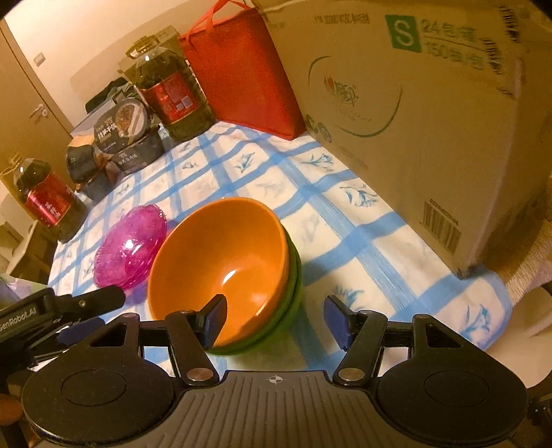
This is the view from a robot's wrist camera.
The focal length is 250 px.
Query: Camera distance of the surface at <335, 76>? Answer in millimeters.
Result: Depth: 255 millimeters.
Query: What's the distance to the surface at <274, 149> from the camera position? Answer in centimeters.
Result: Estimated at 50.2 centimeters.
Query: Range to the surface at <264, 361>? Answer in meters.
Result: Roughly 0.273 meters.
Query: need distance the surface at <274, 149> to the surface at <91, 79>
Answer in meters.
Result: Around 1.754 meters.
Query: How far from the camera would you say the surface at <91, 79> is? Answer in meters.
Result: It's about 1.216 meters away.
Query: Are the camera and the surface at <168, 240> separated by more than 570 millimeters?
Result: No
